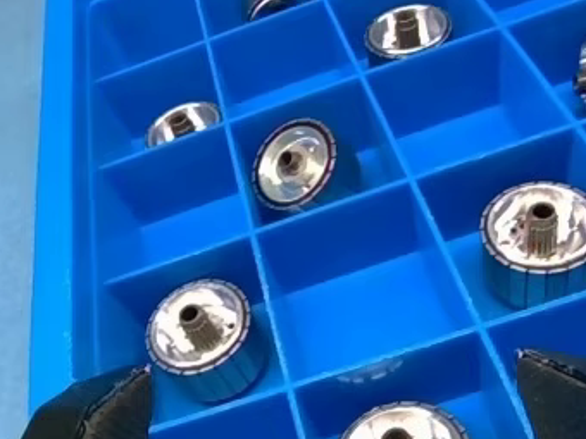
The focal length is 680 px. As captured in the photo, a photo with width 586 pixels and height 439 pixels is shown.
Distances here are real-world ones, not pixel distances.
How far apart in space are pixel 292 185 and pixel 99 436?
0.565ft

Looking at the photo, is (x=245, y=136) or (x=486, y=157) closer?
(x=486, y=157)

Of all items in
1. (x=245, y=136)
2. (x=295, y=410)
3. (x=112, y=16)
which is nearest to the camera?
(x=295, y=410)

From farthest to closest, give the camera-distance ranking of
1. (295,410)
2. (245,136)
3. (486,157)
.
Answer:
(245,136) > (486,157) > (295,410)

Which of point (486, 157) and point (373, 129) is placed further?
point (373, 129)

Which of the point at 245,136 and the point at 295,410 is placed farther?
the point at 245,136

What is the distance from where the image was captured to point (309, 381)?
0.587ft

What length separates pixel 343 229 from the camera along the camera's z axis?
222 mm

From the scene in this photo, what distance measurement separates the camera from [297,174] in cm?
24.3

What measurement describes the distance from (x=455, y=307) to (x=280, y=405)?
59 mm

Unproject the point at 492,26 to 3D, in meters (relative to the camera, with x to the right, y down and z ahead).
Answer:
(0.072, -0.069, 0.254)

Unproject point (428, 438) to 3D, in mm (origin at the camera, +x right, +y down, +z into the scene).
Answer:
(34, 55, 167)

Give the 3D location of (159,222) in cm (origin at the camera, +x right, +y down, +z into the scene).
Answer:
(-5.4, 0.2, 27.5)

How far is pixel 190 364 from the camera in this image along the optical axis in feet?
0.66

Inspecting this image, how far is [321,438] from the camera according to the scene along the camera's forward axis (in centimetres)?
19.2

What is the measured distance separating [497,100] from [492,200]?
0.07 m

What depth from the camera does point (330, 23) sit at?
0.29m

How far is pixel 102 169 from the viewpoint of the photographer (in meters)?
0.25

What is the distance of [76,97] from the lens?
26.7 cm

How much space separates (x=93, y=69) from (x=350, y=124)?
11.4cm

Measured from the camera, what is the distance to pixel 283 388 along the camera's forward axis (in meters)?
0.18

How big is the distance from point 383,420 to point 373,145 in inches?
4.99

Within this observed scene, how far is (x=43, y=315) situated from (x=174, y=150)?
3.44 inches
